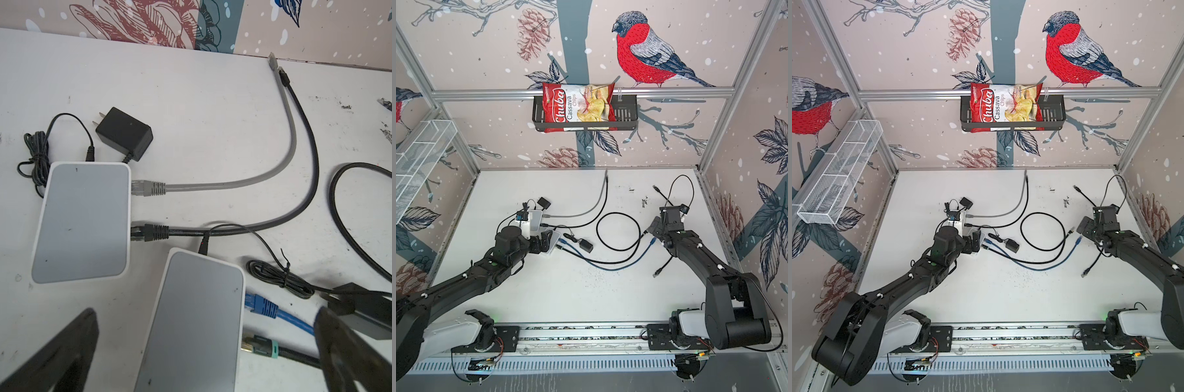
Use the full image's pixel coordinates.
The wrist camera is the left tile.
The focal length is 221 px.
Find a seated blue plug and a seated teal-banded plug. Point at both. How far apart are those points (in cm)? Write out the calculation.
Seated blue plug: at (260, 304), depth ≈ 18.9 cm
Seated teal-banded plug: at (258, 348), depth ≈ 17.0 cm
Difference across the image ≈ 2.4 cm
Depth difference = 18.9 − 17.0 = 1.9 cm
Straight-line distance = √(difference across the image² + depth difference²) = √(2.4² + 1.9²) = 3.1 cm
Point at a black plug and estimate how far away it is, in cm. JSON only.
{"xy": [150, 232], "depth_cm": 19.9}
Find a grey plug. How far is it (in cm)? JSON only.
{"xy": [148, 188], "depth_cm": 22.0}
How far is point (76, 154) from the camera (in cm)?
24.2
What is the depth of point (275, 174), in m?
0.29
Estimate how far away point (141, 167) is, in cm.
25.2
